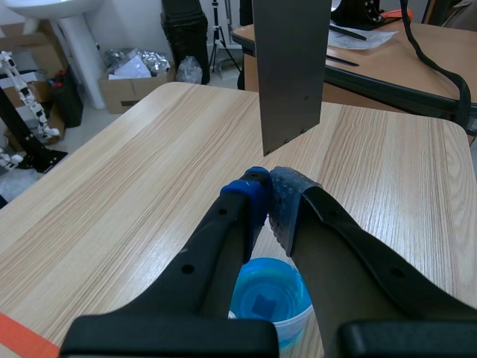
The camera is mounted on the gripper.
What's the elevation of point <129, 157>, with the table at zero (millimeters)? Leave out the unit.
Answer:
0
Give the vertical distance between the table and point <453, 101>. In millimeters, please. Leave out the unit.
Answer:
17
